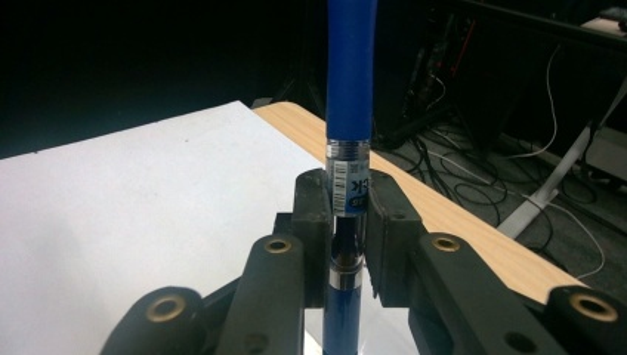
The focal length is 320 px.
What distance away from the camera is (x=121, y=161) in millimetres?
339

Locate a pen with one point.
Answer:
(351, 73)

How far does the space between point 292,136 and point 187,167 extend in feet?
0.511

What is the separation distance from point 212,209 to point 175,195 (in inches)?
1.62

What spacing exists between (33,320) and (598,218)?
1.828 m

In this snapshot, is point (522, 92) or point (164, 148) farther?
point (522, 92)

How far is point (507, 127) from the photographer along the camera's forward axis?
1.483 meters

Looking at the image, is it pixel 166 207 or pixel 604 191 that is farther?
pixel 604 191

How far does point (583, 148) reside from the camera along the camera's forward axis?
1.176 m

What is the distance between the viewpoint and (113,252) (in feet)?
0.827

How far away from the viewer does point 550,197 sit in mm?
1395

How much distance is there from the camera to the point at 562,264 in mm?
1149

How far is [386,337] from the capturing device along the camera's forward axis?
221 millimetres

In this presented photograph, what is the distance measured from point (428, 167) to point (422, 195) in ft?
4.033

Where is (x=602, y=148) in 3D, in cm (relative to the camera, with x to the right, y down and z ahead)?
(107.0, -10.4, 117.8)

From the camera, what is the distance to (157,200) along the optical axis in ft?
0.991

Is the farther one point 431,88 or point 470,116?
point 431,88

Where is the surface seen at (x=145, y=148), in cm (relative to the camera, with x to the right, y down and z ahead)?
(-18.9, -3.2, 36.2)
